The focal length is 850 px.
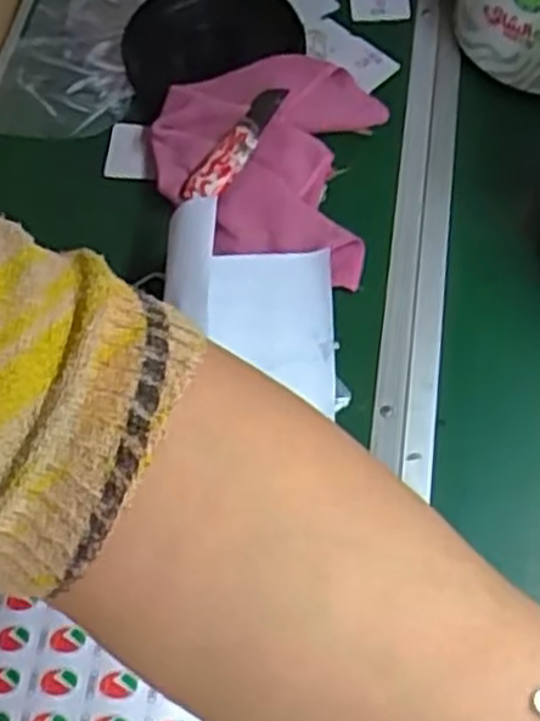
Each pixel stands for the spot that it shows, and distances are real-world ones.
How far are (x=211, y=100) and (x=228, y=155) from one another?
0.167ft

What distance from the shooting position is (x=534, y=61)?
25.81 inches

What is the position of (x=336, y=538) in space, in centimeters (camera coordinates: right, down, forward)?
(1.8, 4.8, 22.5)

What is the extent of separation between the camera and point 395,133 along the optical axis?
67.6 centimetres

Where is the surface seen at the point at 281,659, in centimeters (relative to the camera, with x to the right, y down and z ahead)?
(0.3, 7.7, 21.7)

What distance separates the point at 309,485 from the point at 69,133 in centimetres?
52.0

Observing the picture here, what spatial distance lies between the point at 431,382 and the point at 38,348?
395 millimetres

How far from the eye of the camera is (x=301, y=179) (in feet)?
2.070

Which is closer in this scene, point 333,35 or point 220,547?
point 220,547

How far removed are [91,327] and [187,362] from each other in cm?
2.8

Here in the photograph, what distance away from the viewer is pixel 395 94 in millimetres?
691

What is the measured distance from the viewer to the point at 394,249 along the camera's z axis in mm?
615

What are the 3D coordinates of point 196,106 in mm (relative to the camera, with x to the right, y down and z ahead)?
(-53, -185, 631)

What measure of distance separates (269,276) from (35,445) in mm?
386

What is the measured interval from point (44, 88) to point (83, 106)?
0.134 ft

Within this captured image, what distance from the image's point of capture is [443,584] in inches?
8.76

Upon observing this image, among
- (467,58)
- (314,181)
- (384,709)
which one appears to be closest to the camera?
(384,709)

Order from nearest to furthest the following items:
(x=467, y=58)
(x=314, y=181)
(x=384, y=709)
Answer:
(x=384, y=709), (x=314, y=181), (x=467, y=58)

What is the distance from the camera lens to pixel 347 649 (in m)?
0.215

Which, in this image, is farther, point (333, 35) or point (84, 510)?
point (333, 35)

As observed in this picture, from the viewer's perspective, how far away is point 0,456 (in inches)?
8.77

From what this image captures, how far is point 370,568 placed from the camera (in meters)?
0.222
